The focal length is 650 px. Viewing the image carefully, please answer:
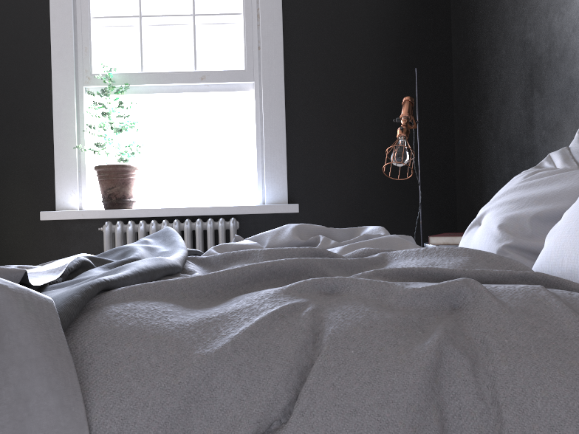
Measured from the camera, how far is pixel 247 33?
17.1 feet

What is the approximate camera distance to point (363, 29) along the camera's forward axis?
5.37 meters

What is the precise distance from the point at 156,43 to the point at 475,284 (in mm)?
4305

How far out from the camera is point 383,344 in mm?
1294

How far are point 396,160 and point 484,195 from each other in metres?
1.21

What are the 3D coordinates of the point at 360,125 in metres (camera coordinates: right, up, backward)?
(0.58, 0.75, -5.38)

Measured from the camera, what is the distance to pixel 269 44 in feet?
17.0

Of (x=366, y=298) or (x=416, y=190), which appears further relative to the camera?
(x=416, y=190)

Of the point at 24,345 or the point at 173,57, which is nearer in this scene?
the point at 24,345

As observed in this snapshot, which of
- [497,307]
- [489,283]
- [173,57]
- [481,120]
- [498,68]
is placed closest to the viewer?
[497,307]

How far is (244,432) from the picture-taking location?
116cm

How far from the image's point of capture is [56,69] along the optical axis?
201 inches

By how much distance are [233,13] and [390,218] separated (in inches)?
82.3

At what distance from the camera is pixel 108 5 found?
204 inches

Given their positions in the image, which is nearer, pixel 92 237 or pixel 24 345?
pixel 24 345

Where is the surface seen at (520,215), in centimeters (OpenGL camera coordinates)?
(83, 1, -240)

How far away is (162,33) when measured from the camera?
17.0ft

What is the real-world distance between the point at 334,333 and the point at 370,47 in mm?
4406

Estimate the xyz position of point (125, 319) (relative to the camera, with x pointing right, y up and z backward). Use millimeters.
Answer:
(-340, -213, -1346)

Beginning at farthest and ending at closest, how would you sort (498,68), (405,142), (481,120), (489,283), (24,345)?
(481,120), (498,68), (405,142), (489,283), (24,345)

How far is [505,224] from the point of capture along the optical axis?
2420 mm

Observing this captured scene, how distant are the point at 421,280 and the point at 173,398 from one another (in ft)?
2.59
